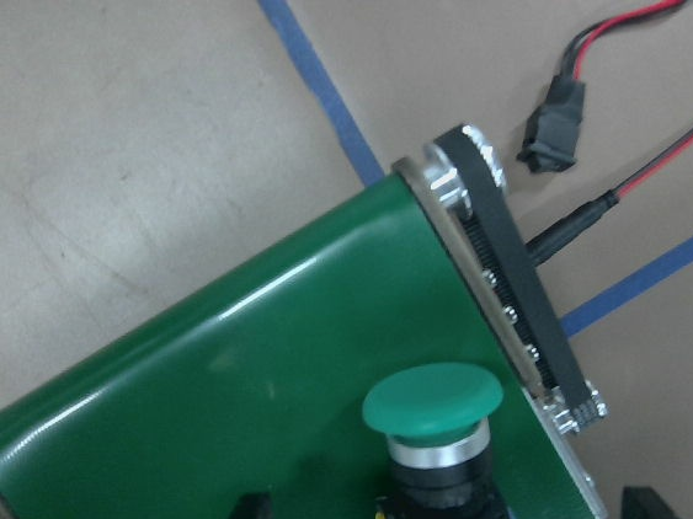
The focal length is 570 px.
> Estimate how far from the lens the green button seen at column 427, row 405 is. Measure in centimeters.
16.7 cm
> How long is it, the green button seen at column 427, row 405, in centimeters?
4.1 cm
